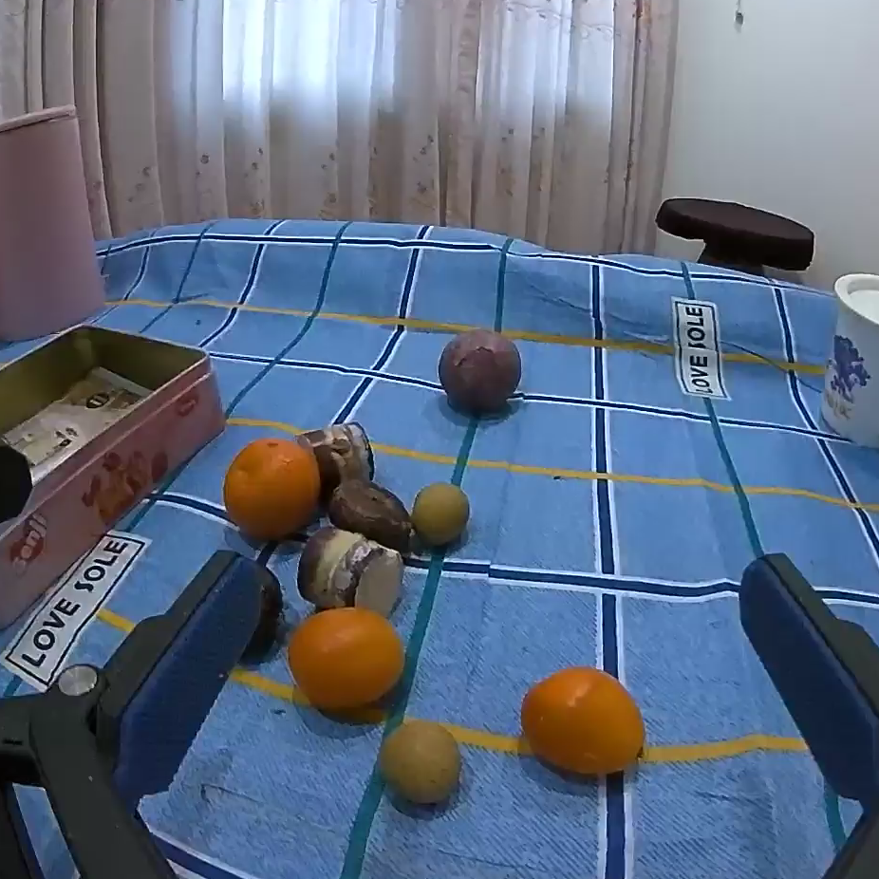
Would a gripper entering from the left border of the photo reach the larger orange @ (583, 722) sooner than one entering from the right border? no
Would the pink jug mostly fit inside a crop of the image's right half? no
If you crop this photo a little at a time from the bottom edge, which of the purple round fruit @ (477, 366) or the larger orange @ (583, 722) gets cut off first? the larger orange
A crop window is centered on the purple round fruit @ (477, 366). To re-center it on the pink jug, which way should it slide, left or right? left
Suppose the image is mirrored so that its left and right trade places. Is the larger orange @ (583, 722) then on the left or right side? left
